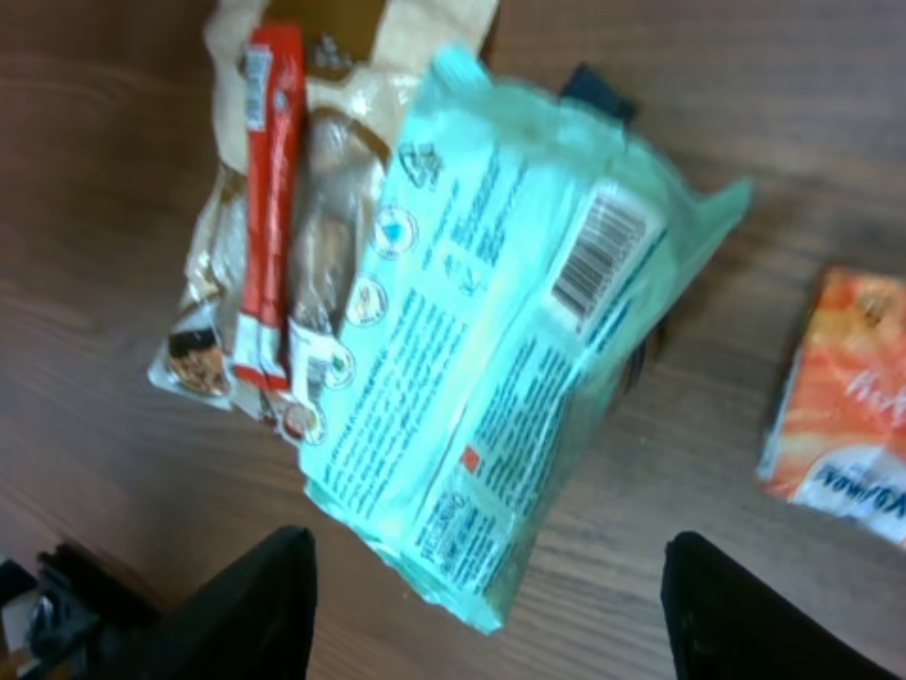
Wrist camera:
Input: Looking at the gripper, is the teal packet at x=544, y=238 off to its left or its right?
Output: right
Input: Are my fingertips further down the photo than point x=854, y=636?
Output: No.
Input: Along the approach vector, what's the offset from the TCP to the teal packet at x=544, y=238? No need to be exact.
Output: 51 millimetres in the pointing direction.
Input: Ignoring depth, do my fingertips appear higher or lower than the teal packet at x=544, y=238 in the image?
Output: The fingertips are lower in the image.
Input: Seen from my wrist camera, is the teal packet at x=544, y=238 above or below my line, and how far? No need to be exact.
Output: Moving 37 millimetres up aligns it.
